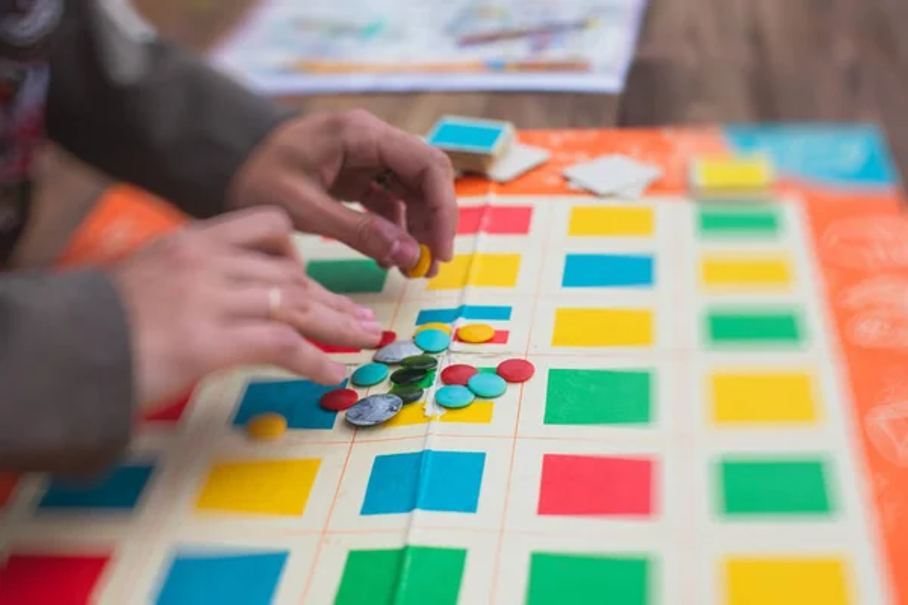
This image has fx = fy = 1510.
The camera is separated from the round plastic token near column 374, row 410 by 51.5 cm.
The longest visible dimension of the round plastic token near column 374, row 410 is 2.0 cm.
